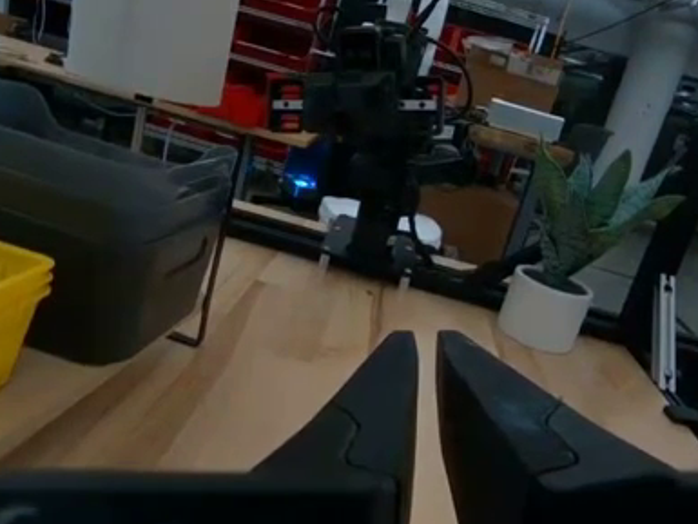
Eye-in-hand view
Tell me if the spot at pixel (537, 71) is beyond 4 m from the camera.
No.
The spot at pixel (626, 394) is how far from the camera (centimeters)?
62 cm.
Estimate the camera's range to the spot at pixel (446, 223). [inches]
102 in.
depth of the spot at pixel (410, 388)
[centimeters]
8 cm.
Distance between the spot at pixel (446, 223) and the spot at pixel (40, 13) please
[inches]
112 in.
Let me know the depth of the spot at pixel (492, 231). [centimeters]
255 cm.
